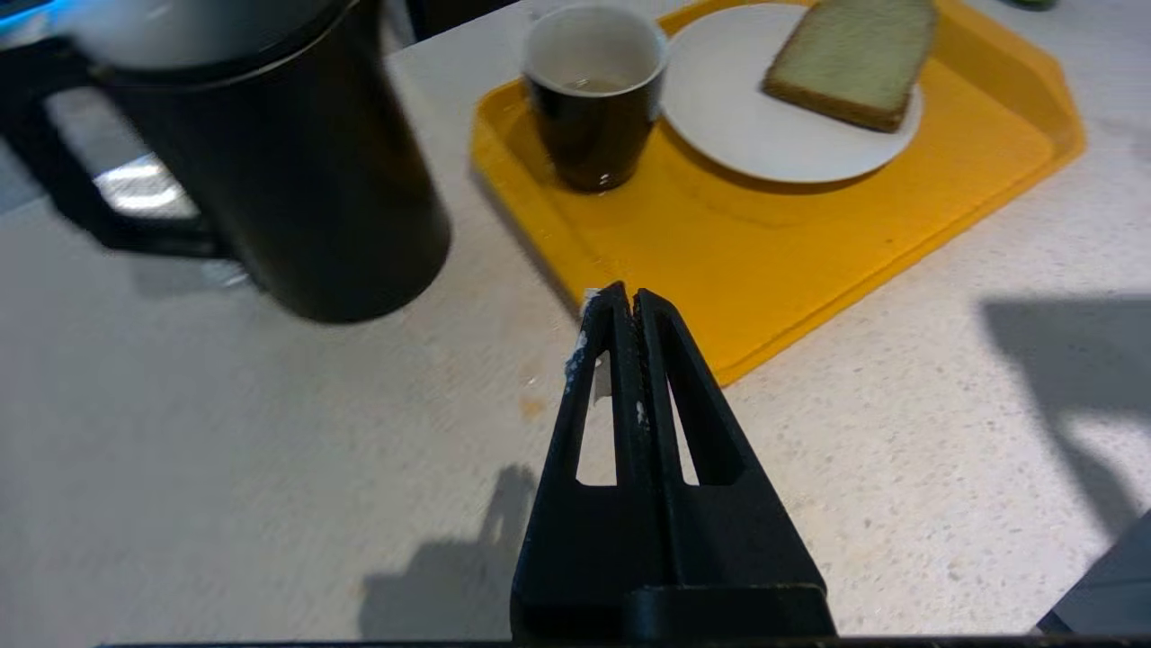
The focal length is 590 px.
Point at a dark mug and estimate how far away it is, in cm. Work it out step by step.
Position in the image: (597, 46)
Endpoints: (529, 88), (659, 107)
Size in the image = √((659 − 529)² + (107 − 88)²) = 131 px
Physical size ≈ 8.2 cm
Distance = focal length × physical size ÷ size in the image = 590 × 8.2 ÷ 131 = 36.9 cm
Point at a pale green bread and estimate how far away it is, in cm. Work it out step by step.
Position in the image: (852, 55)
Endpoints: (796, 30), (919, 71)
Size in the image = √((919 − 796)² + (71 − 30)²) = 130 px
Physical size ≈ 9.7 cm
Distance = focal length × physical size ÷ size in the image = 590 × 9.7 ÷ 130 = 44.0 cm
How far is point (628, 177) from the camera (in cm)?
43.0
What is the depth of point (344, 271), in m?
0.339
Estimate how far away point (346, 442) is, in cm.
33.9
